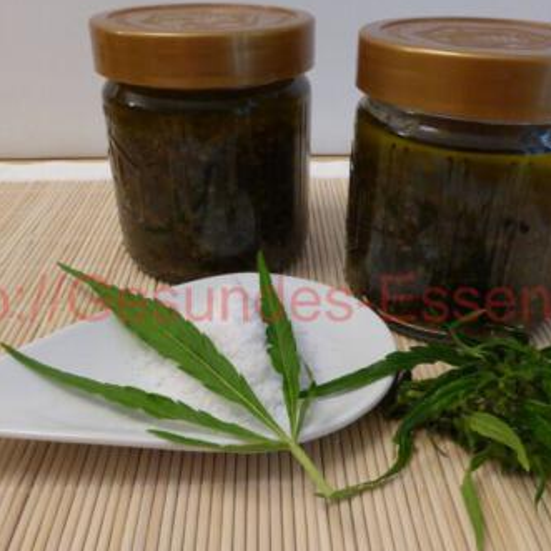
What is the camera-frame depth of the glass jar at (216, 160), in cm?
25.9
